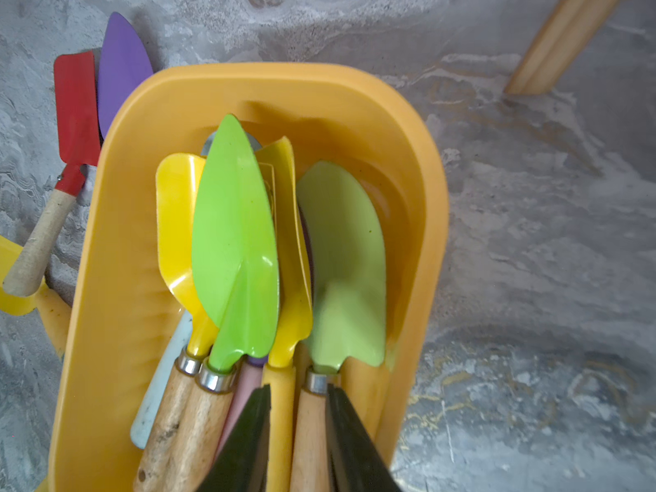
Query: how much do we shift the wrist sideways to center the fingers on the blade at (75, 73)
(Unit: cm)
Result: left: 20.3
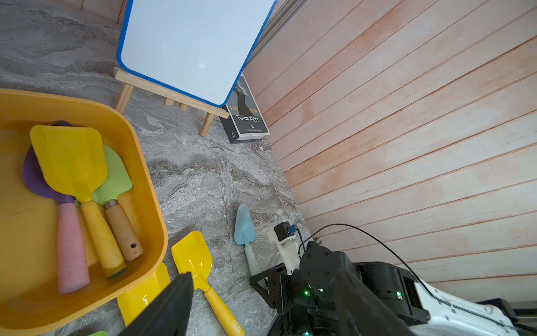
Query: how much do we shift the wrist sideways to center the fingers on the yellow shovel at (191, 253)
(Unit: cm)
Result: left: 13.1
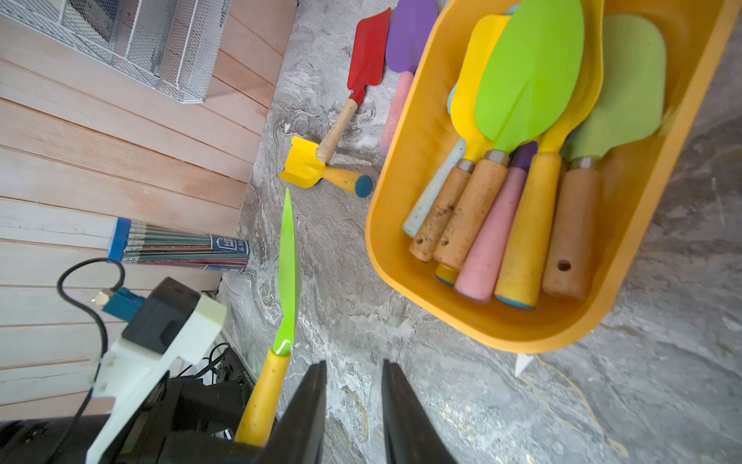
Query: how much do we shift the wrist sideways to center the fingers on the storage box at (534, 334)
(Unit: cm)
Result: right: 10.1
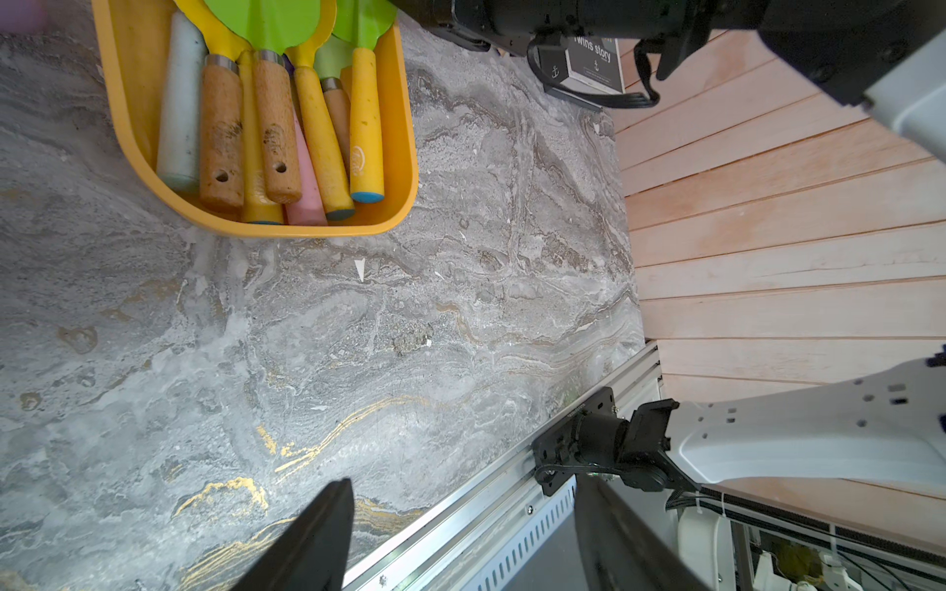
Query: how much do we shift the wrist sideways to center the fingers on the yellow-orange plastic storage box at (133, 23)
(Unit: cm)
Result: left: 19.8
